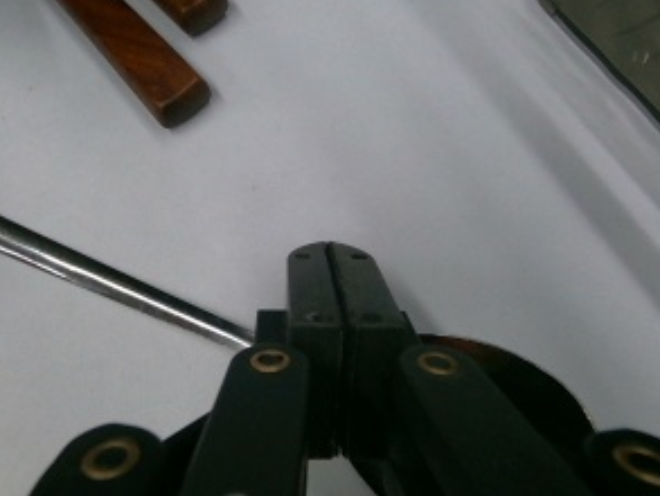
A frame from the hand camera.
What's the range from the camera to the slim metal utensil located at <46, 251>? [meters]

Its depth is about 0.117 m.

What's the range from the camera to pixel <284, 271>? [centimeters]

11.5 cm.

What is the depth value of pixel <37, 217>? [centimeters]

12.0 cm or so.

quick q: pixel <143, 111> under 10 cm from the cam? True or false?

false

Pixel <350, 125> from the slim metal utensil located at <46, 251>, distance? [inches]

About 3.3 in, straight-line.

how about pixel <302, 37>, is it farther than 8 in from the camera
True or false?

false

